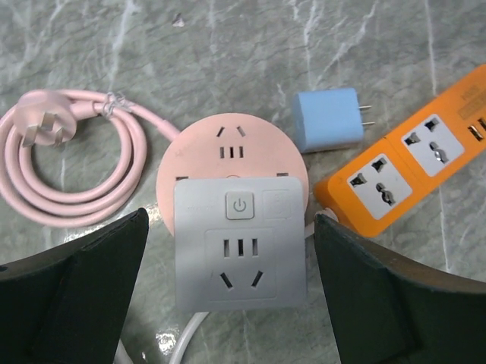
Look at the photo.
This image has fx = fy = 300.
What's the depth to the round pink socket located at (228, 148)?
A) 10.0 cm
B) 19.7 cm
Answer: B
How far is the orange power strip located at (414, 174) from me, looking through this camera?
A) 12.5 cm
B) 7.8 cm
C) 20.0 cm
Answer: C
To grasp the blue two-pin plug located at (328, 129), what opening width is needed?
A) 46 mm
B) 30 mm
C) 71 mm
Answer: A
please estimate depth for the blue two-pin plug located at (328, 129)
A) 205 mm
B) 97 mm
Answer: A
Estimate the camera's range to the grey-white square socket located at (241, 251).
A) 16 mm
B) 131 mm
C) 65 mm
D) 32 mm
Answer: B
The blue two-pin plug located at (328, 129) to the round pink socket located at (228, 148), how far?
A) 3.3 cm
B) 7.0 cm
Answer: B
